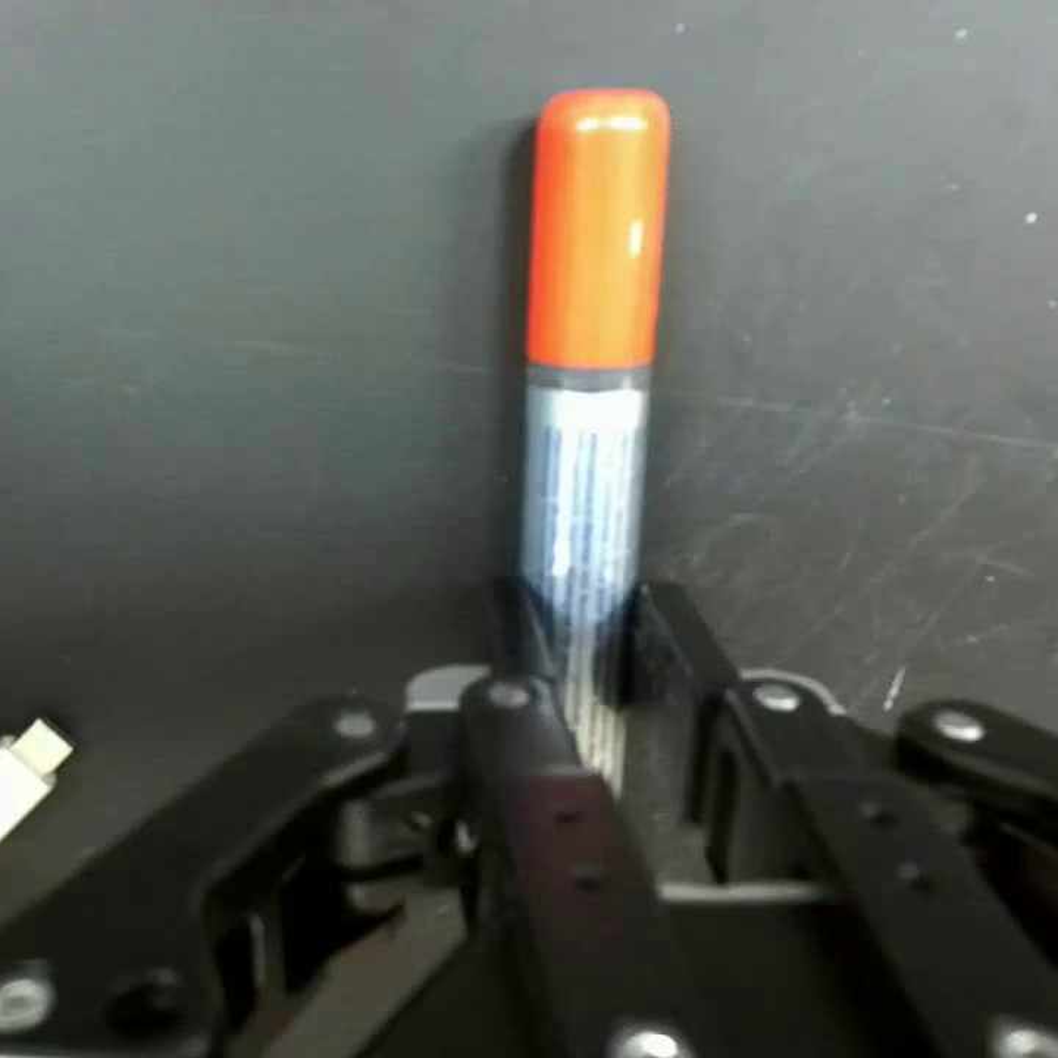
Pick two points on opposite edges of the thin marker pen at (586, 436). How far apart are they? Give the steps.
Physical size ≈ 1.8 cm
Edge pixels: (525, 433), (647, 440)
Apparent size = √((647 − 525)² + (440 − 433)²) = 122 px
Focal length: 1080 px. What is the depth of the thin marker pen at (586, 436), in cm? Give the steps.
Distance = focal length × physical size / apparent size = 1080 × 1.8 / 122 = 15.9 cm
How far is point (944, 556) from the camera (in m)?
0.183
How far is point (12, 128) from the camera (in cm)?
15.1
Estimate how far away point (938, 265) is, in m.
0.166
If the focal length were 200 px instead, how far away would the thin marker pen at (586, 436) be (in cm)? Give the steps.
Distance = focal length × physical size / apparent size = 200 × 1.8 / 122 = 3.0 cm
